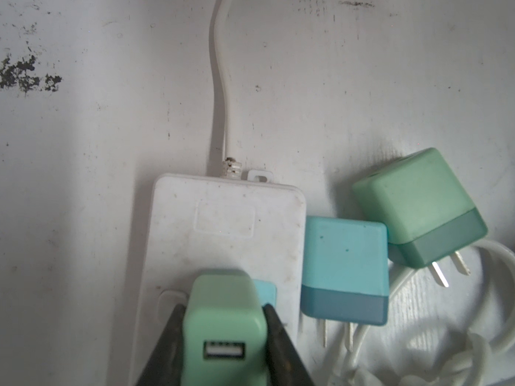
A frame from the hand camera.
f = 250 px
which one is more distant the loose blue plug located at (345,263) or the mint-green plug located at (224,325)
the loose blue plug

need width of the loose blue plug located at (345,263)
In centimetres, please.
4.1 cm

Estimate depth: the loose green plug located at (415,202). In centimetres, please.
12.4 cm

Give me the range from the camera to the white power strip. In centimetres, please.
12.2 cm

